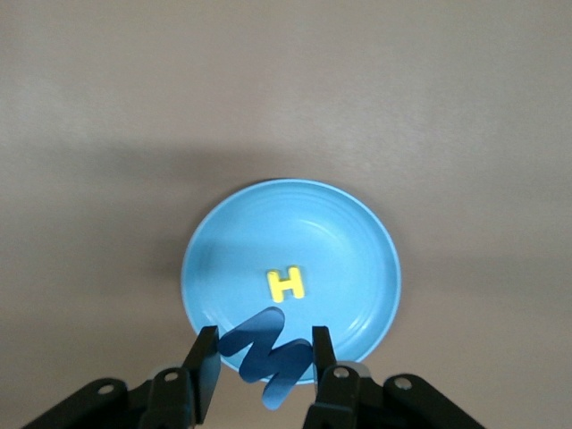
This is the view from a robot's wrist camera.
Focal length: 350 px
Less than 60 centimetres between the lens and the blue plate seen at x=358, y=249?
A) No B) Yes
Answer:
B)
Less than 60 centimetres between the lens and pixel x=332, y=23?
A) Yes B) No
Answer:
A)
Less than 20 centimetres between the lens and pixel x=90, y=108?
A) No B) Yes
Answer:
A)
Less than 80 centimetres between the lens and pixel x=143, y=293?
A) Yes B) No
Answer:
A)
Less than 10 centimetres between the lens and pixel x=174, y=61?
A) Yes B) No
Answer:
B)
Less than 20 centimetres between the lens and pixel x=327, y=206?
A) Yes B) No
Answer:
B)
